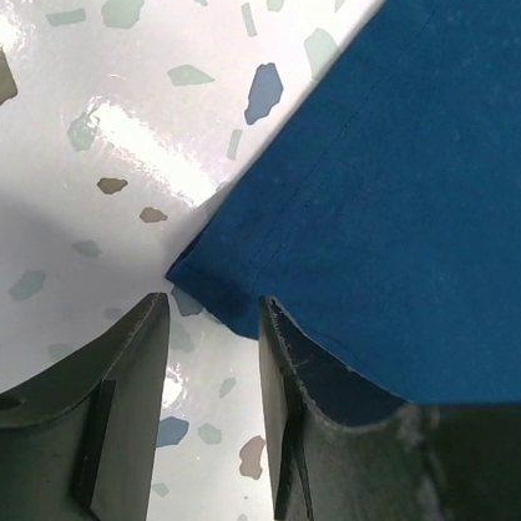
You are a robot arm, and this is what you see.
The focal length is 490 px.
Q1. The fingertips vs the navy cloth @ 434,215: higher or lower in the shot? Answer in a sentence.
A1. The fingertips are lower in the shot.

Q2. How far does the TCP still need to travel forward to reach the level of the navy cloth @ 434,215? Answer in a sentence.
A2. Projected onto the approach axis, the distance from the fingertips to the navy cloth @ 434,215 comes to 6.2 cm.

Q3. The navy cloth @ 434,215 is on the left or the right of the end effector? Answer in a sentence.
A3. Measured against the claw, the navy cloth @ 434,215 lies right.

